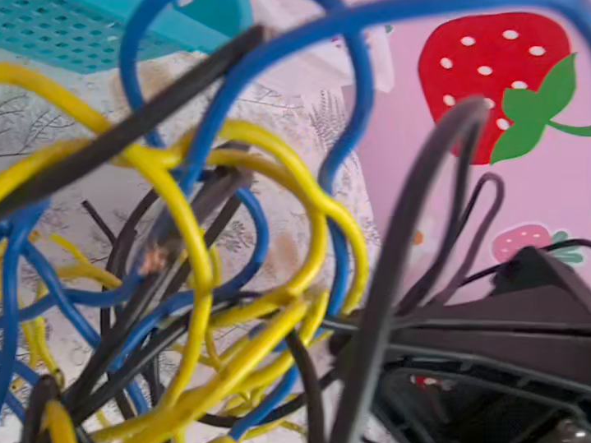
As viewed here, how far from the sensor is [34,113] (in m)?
0.302

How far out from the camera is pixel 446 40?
75.9 cm

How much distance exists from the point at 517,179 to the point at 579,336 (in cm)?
58.0

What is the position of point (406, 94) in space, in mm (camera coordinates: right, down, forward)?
(140, -152, 781)

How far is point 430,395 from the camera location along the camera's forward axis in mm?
175

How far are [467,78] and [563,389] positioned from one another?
2.099ft

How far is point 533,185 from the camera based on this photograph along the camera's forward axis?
0.708m

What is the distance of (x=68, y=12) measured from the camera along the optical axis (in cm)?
25.3

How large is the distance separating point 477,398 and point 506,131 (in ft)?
1.972

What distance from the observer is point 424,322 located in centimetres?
16.0

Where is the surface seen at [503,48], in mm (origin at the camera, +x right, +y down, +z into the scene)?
(243, -189, 728)

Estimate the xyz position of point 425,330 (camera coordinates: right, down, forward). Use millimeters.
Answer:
(35, 29, 158)

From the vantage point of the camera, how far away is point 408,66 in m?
0.781

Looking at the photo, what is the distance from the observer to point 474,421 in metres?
0.174

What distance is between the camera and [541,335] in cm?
16.4
